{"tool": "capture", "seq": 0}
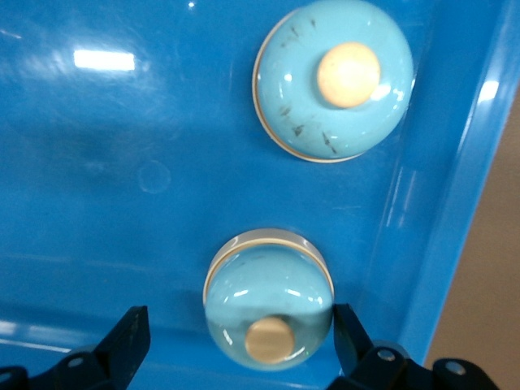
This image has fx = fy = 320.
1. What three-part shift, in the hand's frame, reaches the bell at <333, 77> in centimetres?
3.3cm to the right; 10.4cm up; 5.4cm back
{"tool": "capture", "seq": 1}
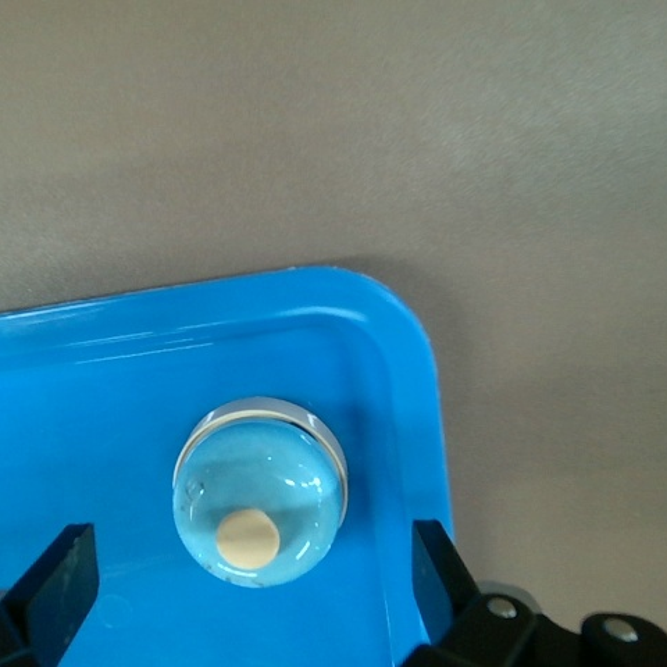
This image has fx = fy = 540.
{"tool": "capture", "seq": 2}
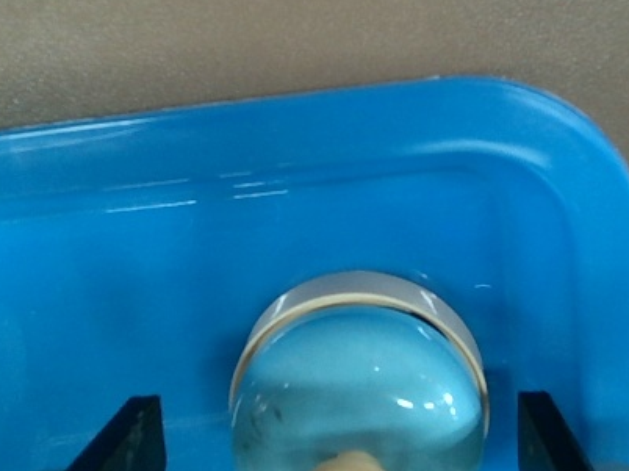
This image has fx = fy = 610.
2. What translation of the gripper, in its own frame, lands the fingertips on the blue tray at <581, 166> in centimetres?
4.8cm to the right; 6.8cm up; 4.3cm back
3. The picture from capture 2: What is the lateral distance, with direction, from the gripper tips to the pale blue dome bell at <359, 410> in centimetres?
0.6cm to the right
